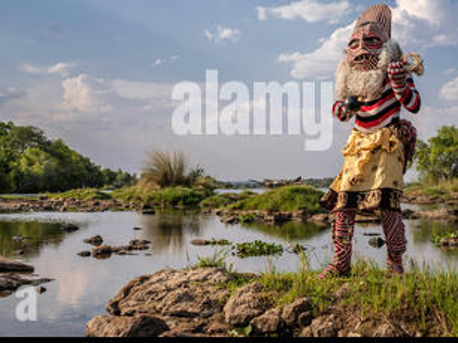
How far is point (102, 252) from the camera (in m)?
8.441
